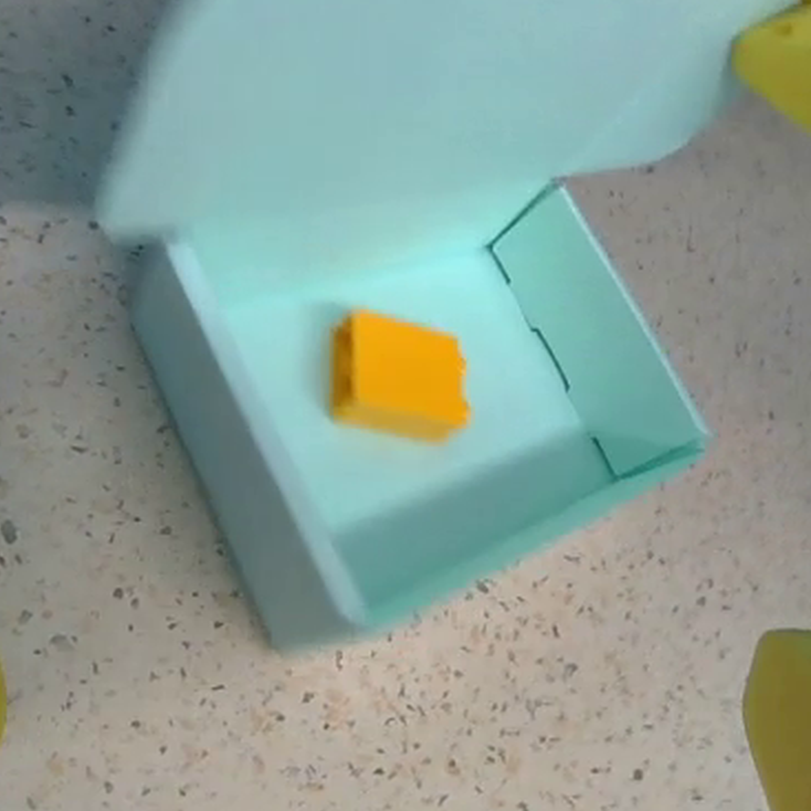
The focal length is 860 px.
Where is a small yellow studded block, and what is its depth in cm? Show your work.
Position in the image: (396, 370)
Opposite edges: (332, 362), (462, 389)
Apparent span = √((462 - 332)² + (389 - 362)²) = 133 px
Physical span ≈ 4.1 cm
Depth = focal length × physical span / apparent span = 860 × 4.1 / 133 = 26.5 cm
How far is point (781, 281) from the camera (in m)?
0.432
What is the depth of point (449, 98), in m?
0.206
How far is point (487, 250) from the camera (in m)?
0.325
